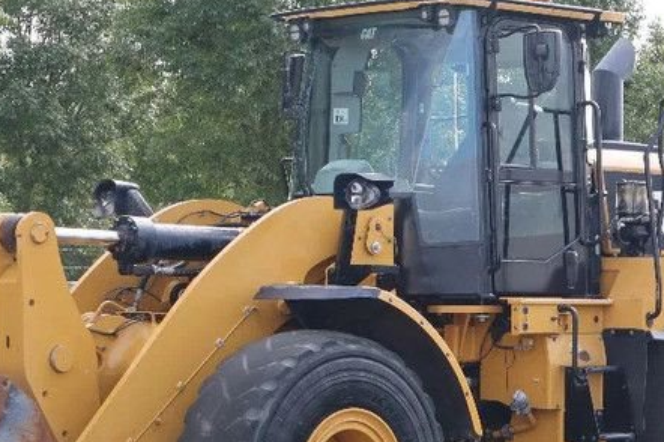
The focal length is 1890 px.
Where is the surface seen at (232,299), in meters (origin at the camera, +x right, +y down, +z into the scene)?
(-0.46, 0.36, 8.74)

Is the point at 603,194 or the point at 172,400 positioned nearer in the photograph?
the point at 172,400

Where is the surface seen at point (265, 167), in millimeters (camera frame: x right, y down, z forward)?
(-1119, -892, 31671)

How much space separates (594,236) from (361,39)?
166 cm

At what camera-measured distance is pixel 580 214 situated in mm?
10295

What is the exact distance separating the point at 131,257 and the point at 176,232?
281 mm

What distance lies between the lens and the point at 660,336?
10.2 m

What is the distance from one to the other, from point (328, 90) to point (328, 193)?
77 centimetres

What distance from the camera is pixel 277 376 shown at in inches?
329

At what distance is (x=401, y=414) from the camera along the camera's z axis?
29.0 feet

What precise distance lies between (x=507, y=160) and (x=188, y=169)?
84.6 ft

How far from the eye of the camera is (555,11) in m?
10.2

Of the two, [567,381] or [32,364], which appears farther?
[567,381]

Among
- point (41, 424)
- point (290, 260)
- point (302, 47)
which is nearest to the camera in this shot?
point (41, 424)

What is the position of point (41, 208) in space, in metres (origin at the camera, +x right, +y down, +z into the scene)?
(-6.76, -0.30, 43.78)

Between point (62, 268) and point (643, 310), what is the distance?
336 centimetres

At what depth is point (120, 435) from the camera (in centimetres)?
825

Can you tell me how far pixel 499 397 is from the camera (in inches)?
391

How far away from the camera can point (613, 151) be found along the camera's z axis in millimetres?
10879

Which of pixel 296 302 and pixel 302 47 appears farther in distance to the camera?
pixel 302 47

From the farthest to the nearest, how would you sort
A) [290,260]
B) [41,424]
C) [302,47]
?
[302,47] → [290,260] → [41,424]

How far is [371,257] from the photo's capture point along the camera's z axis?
935 centimetres

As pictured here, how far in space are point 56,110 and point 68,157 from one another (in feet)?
3.88
